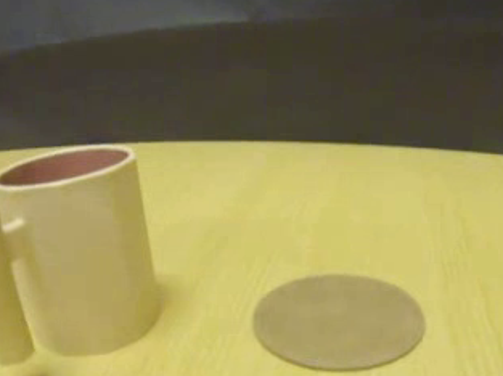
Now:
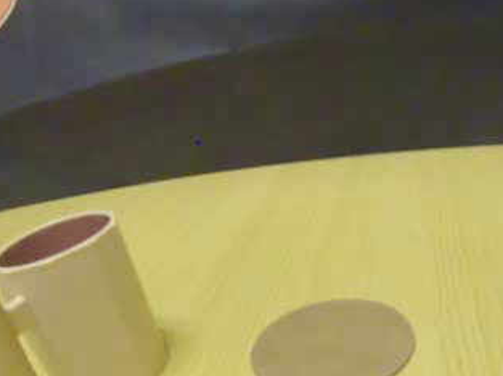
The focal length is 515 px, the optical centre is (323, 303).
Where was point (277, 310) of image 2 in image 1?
[279, 278]
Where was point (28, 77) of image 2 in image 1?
[35, 20]
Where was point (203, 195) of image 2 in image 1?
[194, 161]
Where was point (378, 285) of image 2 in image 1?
[383, 266]
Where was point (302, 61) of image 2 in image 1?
[320, 43]
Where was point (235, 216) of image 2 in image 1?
[229, 184]
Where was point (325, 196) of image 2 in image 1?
[323, 177]
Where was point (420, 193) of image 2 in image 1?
[419, 187]
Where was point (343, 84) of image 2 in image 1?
[355, 71]
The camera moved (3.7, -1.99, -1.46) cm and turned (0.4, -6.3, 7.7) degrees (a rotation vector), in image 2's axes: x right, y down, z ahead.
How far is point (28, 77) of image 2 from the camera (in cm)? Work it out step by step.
Match in image 1: (35, 20)
Lens distortion: too large to triangulate
Depth by eye ≈ 67.1 cm
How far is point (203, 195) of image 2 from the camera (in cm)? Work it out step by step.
Match in image 1: (194, 161)
Lens distortion: too large to triangulate
Depth by eye ≈ 64.3 cm
